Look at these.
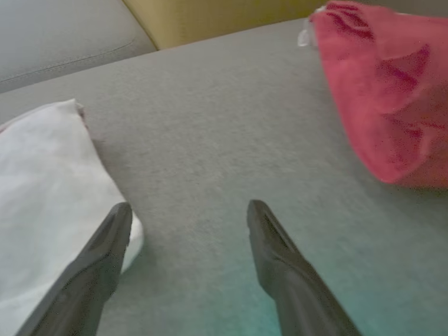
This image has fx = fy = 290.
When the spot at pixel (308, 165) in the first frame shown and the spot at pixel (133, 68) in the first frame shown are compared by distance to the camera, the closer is the spot at pixel (308, 165) in the first frame shown.
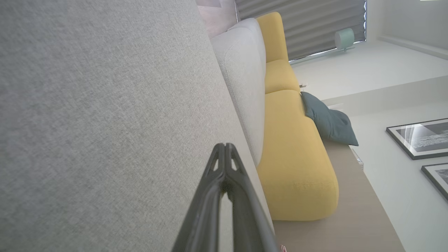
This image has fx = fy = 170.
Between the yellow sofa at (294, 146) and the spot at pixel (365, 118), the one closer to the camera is the yellow sofa at (294, 146).
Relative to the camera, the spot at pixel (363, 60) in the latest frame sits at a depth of 234.2 centimeters.
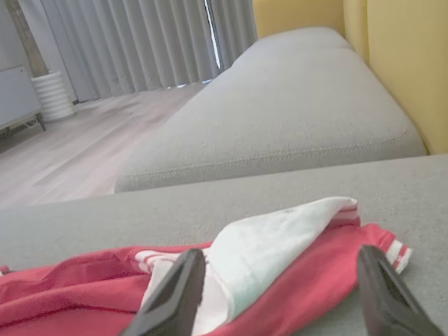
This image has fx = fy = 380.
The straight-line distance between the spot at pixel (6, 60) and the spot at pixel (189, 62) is 150.0 centimeters.
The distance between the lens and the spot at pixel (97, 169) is 196.4 centimeters.
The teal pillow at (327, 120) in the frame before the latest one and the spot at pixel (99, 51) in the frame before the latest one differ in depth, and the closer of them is the spot at pixel (99, 51) in the frame before the latest one.
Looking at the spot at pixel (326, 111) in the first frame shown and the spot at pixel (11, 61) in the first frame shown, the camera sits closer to the spot at pixel (326, 111) in the first frame shown.
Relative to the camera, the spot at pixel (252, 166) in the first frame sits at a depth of 16.2 centimeters.
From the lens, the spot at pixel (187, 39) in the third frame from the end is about 47.9 centimeters away.
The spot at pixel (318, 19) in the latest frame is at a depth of 259.3 centimeters.
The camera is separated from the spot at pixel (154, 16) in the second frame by 19.5 centimeters.
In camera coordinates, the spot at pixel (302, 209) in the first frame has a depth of 14.0 centimeters.
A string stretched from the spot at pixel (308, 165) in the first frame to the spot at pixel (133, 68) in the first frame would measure 20.9 centimeters.
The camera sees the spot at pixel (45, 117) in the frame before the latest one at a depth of 9.5 centimeters.
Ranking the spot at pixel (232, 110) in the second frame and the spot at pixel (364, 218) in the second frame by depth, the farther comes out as the spot at pixel (364, 218) in the second frame.
